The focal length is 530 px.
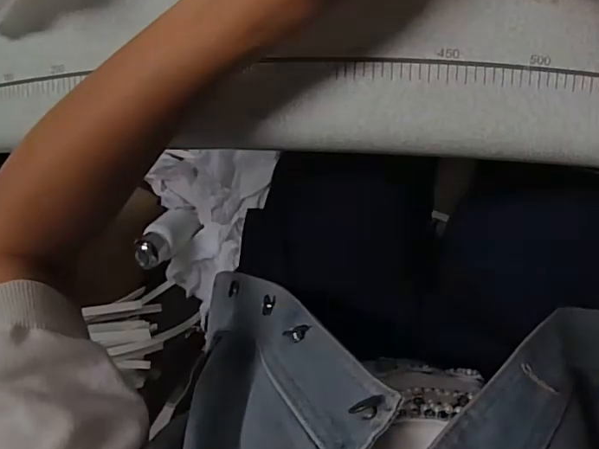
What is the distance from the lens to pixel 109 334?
84.4 cm

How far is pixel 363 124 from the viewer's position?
0.290 metres

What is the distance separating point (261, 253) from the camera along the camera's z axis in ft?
1.564

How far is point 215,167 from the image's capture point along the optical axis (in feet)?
3.395

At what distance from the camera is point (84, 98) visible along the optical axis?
0.831 ft

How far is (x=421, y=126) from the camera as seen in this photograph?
0.925 ft

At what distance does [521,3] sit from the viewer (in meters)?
0.245

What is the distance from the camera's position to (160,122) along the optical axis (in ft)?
0.854

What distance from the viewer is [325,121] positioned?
11.60 inches
